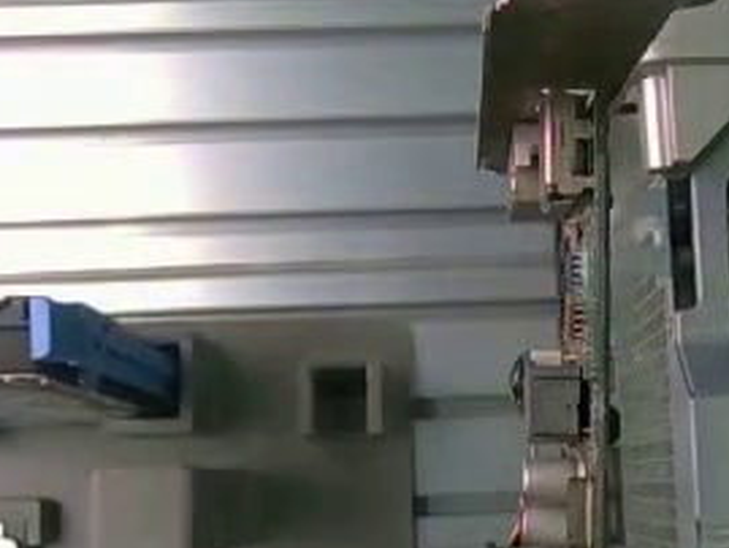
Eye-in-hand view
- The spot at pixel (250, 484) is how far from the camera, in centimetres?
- 43.3 cm
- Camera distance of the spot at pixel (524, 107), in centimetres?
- 15.3 cm
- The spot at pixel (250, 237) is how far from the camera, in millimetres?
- 460 mm
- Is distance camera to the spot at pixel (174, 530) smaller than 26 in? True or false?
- true
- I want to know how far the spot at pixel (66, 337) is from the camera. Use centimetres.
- 29.4 cm
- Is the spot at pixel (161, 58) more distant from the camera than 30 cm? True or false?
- true
